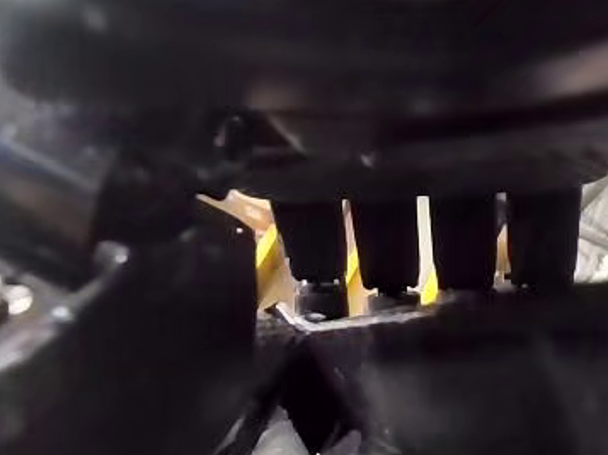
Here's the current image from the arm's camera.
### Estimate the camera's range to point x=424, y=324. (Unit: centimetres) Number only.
7.1

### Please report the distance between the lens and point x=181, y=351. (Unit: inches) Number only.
2.8

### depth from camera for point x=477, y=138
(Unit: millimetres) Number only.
60

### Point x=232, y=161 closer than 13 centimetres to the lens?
yes

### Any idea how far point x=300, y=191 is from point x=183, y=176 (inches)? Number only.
0.7

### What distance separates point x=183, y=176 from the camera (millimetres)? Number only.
67

